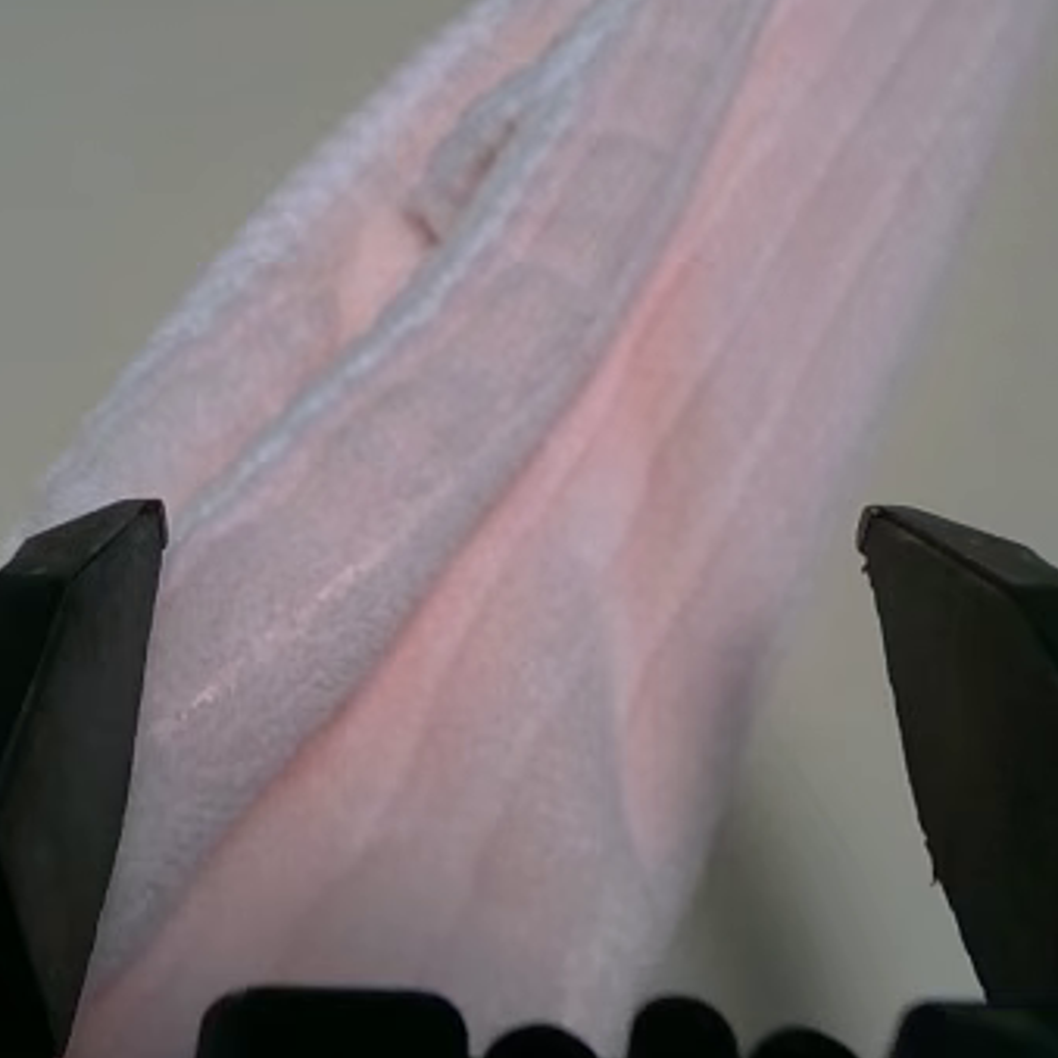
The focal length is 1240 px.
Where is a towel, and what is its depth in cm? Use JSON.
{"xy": [497, 435], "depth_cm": 18.0}
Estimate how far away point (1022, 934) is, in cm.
8.7
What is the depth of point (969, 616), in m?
0.099
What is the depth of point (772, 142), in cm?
24.5
